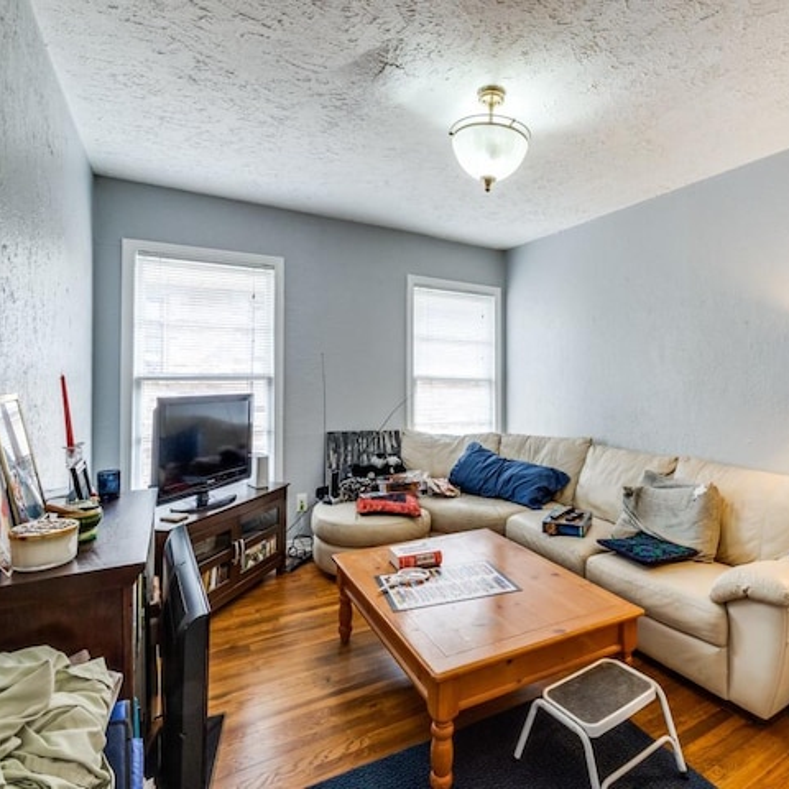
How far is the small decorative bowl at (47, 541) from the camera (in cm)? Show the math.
Endpoints: (9, 544), (78, 544)
Real size ≈ 16.0 cm
Apparent size = 78 - 9 = 69 px
Focal length ≈ 490 px
Distance from the camera = focal length * real size / apparent size = 490 * 16.0 / 69 = 113.6 cm
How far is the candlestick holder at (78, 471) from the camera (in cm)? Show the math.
Endpoints: (76, 442), (82, 501)
Real size ≈ 21.3 cm
Apparent size = sqrt((82 - 76)^2 + (501 - 442)^2) = 59 px
Distance from the camera = focal length * real size / apparent size = 490 * 21.3 / 59 = 176.9 cm
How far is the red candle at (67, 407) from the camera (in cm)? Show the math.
Endpoints: (63, 374), (71, 449)
Real size ≈ 31.0 cm
Apparent size = sqrt((71 - 63)^2 + (449 - 374)^2) = 75 px
Distance from the camera = focal length * real size / apparent size = 490 * 31.0 / 75 = 202.5 cm
